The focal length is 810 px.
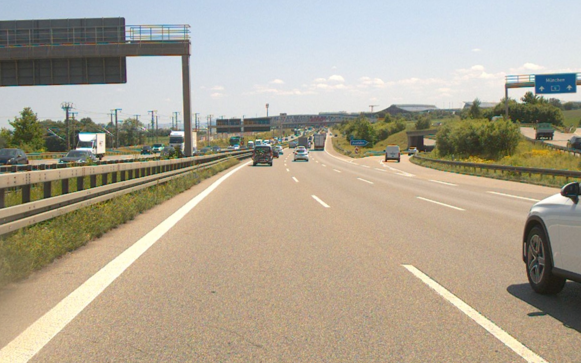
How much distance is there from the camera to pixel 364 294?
8.97 m

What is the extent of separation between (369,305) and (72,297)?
3065 millimetres

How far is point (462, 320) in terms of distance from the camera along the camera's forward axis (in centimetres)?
764

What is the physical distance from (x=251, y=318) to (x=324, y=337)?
3.15ft

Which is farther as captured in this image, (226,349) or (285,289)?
(285,289)

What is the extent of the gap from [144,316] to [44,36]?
166 ft

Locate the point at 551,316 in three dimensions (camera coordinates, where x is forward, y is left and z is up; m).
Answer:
(7.86, -2.50, -1.23)

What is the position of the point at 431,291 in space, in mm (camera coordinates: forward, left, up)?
(9207, -1588, -1176)

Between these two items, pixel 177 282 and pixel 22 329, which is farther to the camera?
pixel 177 282

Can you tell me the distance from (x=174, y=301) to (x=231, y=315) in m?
0.96

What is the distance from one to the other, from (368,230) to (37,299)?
896cm

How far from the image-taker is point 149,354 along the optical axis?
20.1 feet

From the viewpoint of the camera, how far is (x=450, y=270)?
35.6ft

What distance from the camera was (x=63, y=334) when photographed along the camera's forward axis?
684cm

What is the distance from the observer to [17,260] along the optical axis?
9.42 m

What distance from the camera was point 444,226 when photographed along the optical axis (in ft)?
57.5

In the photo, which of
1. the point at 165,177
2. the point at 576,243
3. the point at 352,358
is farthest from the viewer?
the point at 165,177

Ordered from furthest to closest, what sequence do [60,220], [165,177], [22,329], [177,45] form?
[177,45]
[165,177]
[60,220]
[22,329]

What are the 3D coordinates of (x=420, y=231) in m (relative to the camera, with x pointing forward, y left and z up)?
(16.17, -2.57, -0.95)

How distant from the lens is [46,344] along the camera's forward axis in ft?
21.2

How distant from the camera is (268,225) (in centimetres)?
1732

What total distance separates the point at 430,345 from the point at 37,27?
52.4 meters

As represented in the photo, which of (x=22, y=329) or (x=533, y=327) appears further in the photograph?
(x=533, y=327)
